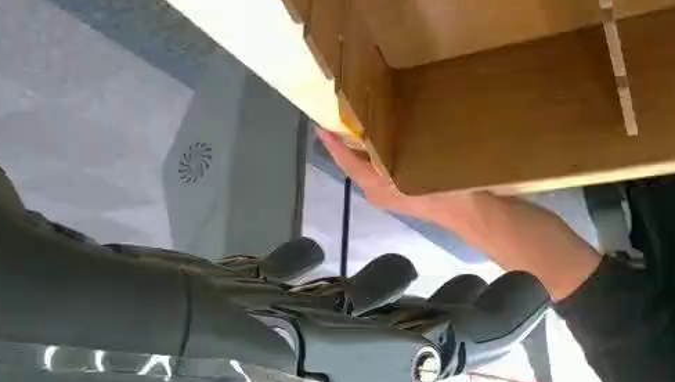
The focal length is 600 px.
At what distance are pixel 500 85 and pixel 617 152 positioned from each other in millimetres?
59

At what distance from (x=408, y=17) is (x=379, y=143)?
2.26 inches

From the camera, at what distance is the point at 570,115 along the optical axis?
0.233 metres

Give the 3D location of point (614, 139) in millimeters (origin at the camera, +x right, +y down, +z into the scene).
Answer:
(105, -20, 220)

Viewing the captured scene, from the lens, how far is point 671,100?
21.5 cm

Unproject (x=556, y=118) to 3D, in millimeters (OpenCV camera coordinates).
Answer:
(88, -29, 235)

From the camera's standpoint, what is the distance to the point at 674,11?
22.6cm

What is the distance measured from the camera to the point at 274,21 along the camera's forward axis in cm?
40.0

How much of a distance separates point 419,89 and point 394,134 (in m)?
0.025

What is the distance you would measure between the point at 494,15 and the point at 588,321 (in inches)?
25.12

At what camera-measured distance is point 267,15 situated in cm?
39.4

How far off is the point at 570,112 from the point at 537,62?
0.029 m

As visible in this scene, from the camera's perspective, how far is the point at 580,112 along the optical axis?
23.1 cm

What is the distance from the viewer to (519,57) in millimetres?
254

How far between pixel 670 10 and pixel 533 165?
0.272 feet

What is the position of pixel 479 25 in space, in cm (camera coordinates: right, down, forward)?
(6.2, -7.2, 25.4)

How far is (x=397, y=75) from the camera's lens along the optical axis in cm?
28.4

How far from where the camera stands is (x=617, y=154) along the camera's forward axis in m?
0.218
